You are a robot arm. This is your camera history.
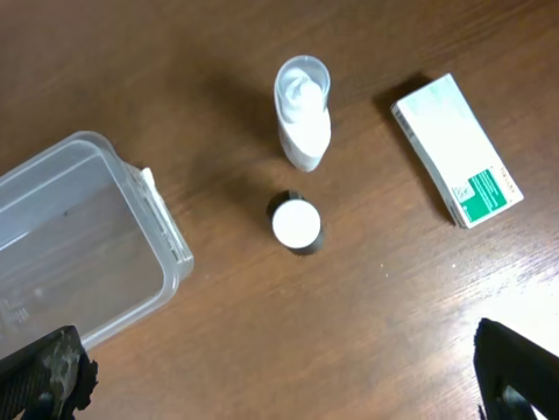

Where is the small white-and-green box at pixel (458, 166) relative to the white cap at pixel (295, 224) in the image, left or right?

right

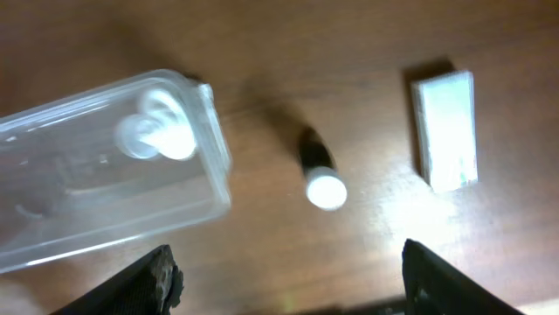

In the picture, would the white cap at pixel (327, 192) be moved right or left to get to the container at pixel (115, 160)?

left

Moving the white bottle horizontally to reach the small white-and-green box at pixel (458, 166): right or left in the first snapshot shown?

right

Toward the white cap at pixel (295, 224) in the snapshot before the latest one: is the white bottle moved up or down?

down

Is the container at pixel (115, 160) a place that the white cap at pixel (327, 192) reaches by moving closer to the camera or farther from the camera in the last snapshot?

farther

